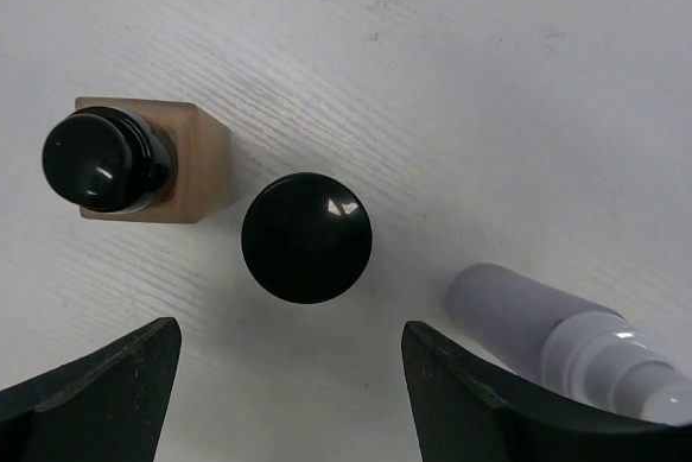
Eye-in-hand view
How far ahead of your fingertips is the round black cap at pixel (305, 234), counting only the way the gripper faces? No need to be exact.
1 in
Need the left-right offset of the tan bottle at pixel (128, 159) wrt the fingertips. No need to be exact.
1 in left
